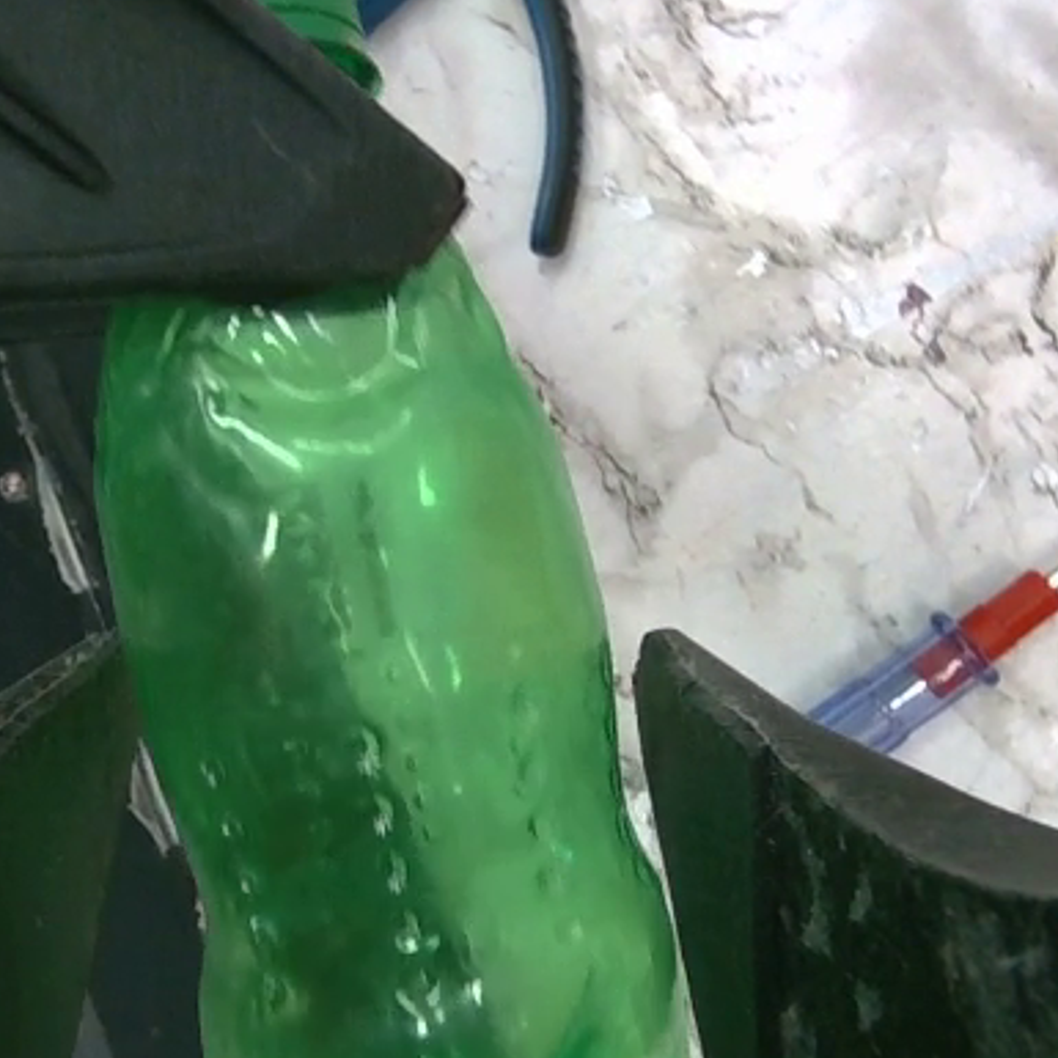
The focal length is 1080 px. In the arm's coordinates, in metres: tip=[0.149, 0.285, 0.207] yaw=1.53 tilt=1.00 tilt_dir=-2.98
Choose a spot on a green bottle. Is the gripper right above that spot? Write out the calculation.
Green bottle: pixel (358, 600)
Where the gripper would land: (384, 654)
Gap right in the image ≈ 0.012 m (as if seen from straight overhead; perspective puts the point's pixel left of the landing spot)
Gap up in the image ≈ 0.006 m
Image right, in the arm's axes = (cos(yaw), sin(yaw)) = (cos(1.53), sin(1.53)) = (0.041, 0.999)
Image up, in the arm's axes = (-sin(yaw), cos(yaw)) = (-0.999, 0.041)
Move = gap right × image right + gap up × image up = 0.012 × (0.041, 0.999) + 0.006 × (-0.999, 0.041) = (-0.006, 0.012) m
Target = tip + move = (0.149, 0.285) + (-0.006, 0.012) = (0.143, 0.297) m
Length of the move = √((-0.006)² + 0.012²) = 0.013 m
Lined up (within 0.02 m)? 0.013 < 0.02, so yes
